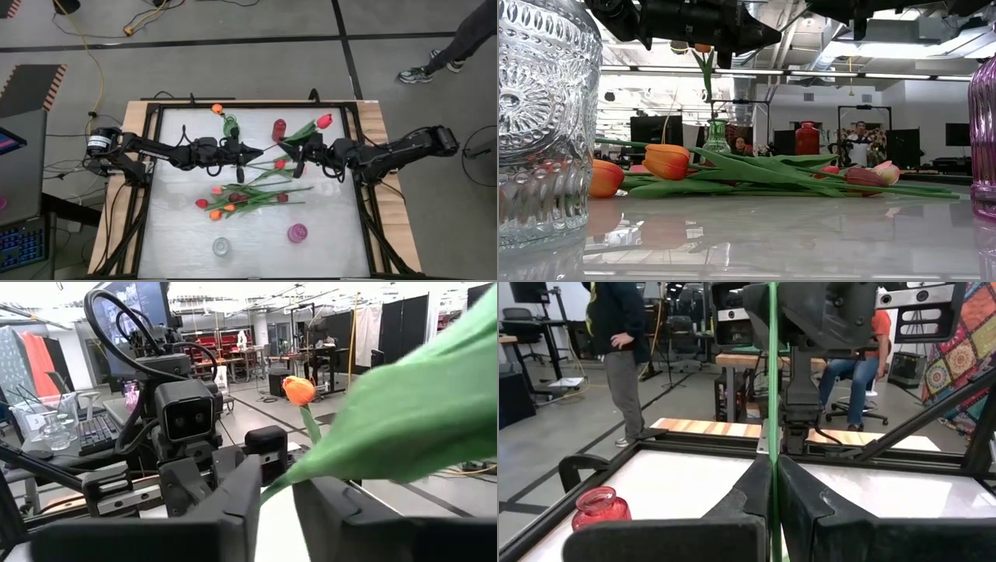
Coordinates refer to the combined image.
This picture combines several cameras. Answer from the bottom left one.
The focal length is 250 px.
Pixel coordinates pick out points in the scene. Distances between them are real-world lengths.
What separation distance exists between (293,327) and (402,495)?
4054 mm

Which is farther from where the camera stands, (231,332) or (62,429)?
(231,332)

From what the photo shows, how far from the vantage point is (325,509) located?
0.07 metres

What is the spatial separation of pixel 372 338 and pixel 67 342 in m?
5.74

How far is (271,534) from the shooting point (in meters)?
0.50

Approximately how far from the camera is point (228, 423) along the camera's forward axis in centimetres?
411.1

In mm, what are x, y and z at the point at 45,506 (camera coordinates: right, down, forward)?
(-543, 218, 652)

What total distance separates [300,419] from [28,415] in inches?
130.14

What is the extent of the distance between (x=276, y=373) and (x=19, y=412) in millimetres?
4548

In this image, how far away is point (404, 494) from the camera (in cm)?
201.4

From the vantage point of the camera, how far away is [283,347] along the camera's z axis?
5.28 m

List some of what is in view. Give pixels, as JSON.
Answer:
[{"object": "broad leaf", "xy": [404, 415]}, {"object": "stem", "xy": [273, 486]}]

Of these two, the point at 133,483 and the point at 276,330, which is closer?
the point at 133,483

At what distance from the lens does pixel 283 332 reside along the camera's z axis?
532.3 cm

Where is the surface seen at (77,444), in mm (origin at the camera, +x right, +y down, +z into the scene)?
(-628, 75, 895)

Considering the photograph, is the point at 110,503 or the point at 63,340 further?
the point at 63,340

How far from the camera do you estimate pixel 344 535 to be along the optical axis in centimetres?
6.2

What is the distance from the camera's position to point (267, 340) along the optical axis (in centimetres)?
537.2
